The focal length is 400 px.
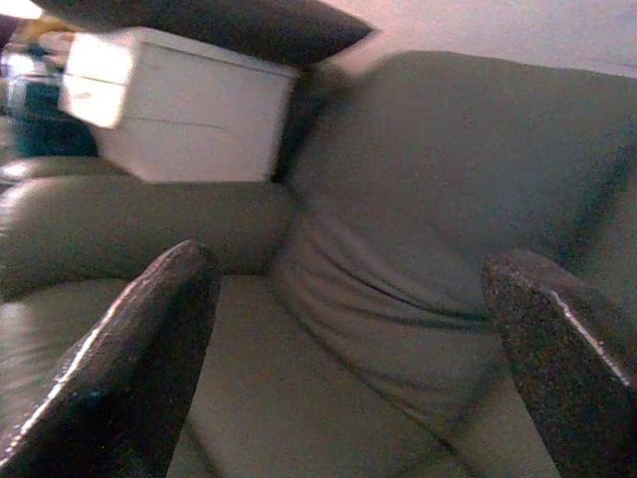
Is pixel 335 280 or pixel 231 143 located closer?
pixel 335 280

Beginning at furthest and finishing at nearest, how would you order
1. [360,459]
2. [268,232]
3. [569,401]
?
1. [268,232]
2. [360,459]
3. [569,401]

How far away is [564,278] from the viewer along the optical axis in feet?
0.261

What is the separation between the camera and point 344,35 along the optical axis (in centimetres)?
88.9

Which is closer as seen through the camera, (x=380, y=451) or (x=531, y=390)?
(x=531, y=390)

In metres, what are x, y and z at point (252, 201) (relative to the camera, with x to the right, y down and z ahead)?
(-0.150, -0.070, 0.925)

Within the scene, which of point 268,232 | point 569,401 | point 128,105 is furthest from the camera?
point 268,232

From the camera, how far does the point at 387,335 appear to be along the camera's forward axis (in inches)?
26.80

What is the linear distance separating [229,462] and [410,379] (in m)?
0.305

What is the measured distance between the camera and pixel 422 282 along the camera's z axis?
2.201 feet

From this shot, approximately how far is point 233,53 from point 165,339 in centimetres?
89.5

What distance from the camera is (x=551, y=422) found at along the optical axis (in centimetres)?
7.5

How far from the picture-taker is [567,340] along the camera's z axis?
0.222ft

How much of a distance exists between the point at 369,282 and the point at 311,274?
14.1 cm

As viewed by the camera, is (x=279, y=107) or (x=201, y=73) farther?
(x=279, y=107)

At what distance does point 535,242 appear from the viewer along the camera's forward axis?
0.579m

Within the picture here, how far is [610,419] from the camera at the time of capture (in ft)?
0.205

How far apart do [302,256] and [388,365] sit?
0.301m

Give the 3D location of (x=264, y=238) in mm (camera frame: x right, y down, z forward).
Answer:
(-120, 14, 909)

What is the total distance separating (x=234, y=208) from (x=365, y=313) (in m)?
0.377

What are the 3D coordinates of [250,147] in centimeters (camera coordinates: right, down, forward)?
(-16.2, -20.3, 97.2)

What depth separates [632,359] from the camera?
0.192 ft

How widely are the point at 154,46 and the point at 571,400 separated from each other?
0.838 m
